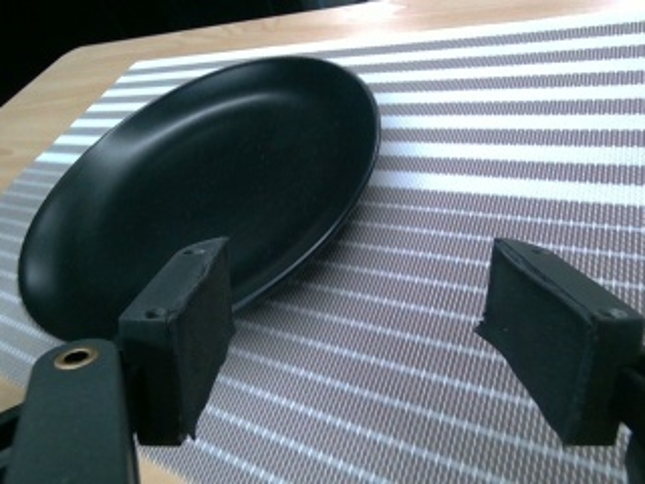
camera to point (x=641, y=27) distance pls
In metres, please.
0.232m
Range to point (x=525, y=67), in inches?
9.6in
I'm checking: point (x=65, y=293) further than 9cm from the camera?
yep
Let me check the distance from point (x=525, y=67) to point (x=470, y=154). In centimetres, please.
7.3cm
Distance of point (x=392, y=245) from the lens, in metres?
0.197m
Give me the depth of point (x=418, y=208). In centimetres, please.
20.6cm
